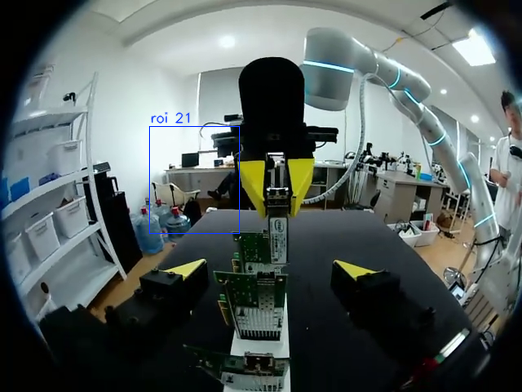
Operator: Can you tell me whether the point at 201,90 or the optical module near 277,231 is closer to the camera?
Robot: The optical module near 277,231.
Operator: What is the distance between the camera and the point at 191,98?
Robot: 2.66 meters.
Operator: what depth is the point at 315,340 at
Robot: 0.18 meters.
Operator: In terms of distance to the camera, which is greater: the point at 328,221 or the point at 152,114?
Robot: The point at 152,114.
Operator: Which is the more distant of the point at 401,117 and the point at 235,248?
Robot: The point at 401,117.
